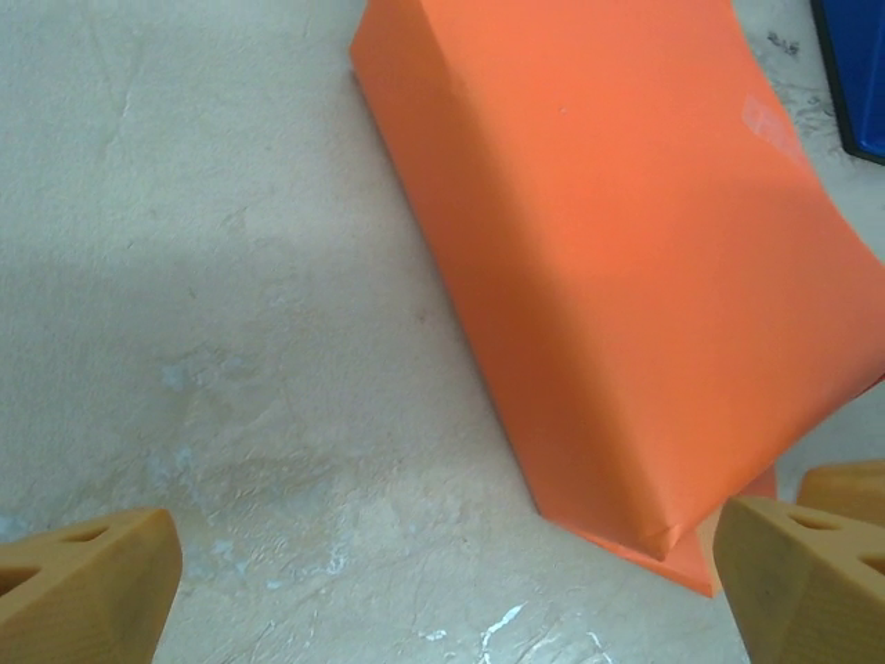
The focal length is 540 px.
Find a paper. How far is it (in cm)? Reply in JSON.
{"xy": [636, 235], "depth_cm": 17.7}
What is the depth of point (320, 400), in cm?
19.9
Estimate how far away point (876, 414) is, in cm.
30.4
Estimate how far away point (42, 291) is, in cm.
17.7
